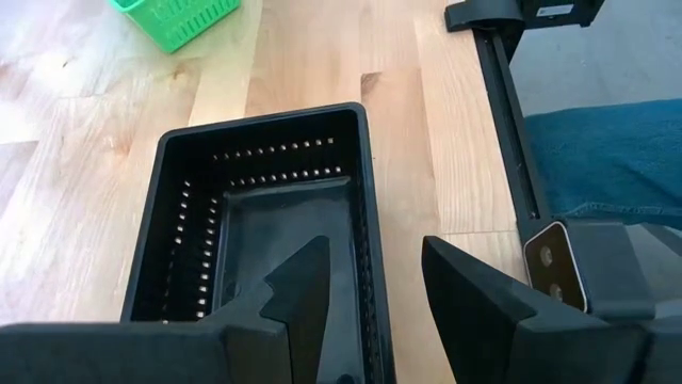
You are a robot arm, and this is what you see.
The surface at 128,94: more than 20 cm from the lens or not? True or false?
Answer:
true
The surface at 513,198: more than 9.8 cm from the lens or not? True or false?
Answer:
true
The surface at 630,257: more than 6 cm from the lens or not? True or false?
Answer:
true
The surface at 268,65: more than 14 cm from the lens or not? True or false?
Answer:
true
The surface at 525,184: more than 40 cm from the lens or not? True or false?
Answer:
false
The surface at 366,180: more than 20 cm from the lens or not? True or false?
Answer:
false
